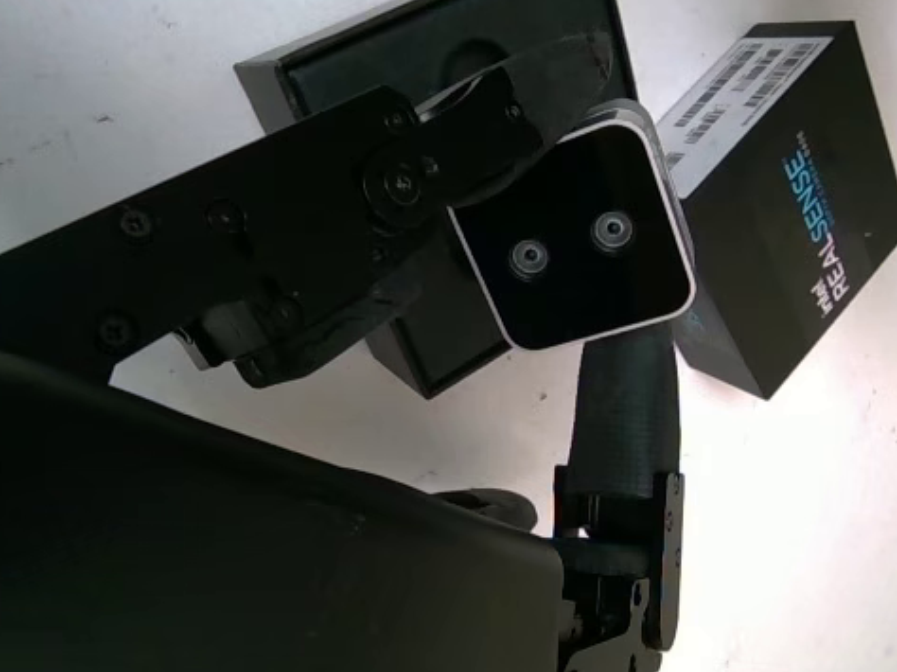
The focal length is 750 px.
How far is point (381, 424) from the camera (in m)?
0.230
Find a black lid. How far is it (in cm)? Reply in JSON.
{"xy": [788, 203], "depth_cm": 24.2}
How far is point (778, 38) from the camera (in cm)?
24.6
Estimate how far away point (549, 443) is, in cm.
27.1
